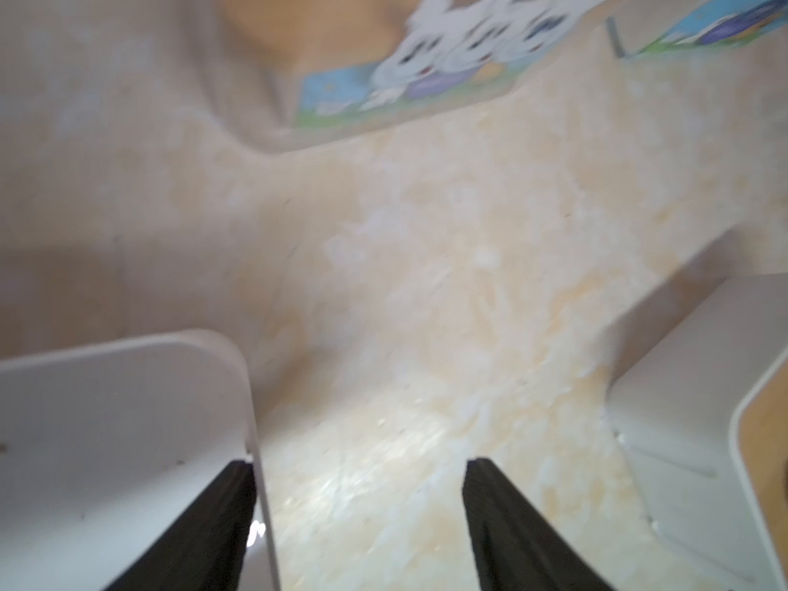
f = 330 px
Q1. Tell me the sideways distance I'd have to cover to line up with the open white tissue box at column 84, row 410. (in inches)
A1. Left: 3.9 inches

Q2. From where this photo was taken, how far away is the open white tissue box at column 84, row 410, in inches?
A2. 4.7 inches

